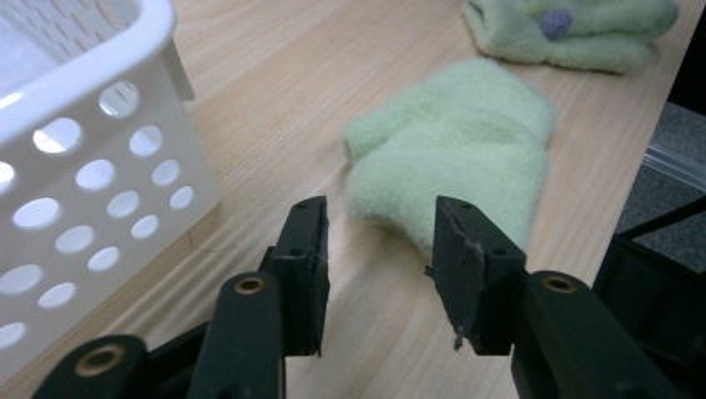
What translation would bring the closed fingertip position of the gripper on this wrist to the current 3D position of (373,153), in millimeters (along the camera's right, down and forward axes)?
(-2, -24, 26)

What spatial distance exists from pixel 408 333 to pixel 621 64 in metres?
0.193

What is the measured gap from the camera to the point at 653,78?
204mm

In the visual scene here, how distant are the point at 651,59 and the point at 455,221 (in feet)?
0.727

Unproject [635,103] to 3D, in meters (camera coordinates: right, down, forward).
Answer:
(0.153, -0.051, 0.193)

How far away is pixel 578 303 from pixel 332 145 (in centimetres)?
12.5

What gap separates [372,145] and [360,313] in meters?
0.065

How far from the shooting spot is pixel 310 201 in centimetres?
8.9

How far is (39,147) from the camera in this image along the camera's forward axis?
0.077 metres

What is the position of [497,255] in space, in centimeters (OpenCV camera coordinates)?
(2.8, 1.1, 6.9)

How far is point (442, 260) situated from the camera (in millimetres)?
89

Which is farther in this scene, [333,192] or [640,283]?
[640,283]

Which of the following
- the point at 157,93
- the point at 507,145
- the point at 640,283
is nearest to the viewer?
the point at 157,93

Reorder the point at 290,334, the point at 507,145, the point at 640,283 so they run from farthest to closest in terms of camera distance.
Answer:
1. the point at 640,283
2. the point at 507,145
3. the point at 290,334

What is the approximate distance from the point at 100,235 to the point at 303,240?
0.235 ft

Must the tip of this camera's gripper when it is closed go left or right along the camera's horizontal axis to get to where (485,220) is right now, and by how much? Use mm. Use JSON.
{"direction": "right", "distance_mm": 20}

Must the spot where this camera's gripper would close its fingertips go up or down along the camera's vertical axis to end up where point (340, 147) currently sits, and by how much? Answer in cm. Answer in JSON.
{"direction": "up", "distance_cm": 3.1}

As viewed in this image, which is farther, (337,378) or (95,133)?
(337,378)

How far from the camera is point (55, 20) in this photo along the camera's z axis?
0.462 feet

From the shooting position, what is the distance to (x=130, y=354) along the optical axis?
0.168ft

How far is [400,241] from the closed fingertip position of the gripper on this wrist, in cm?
3.4

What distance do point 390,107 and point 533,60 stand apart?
10.7 centimetres

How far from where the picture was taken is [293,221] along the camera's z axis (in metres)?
0.080

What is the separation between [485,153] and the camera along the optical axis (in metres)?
0.140

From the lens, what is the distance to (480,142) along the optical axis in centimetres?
14.4

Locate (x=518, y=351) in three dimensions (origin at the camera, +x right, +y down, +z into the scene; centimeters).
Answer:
(3.3, 3.1, 7.1)
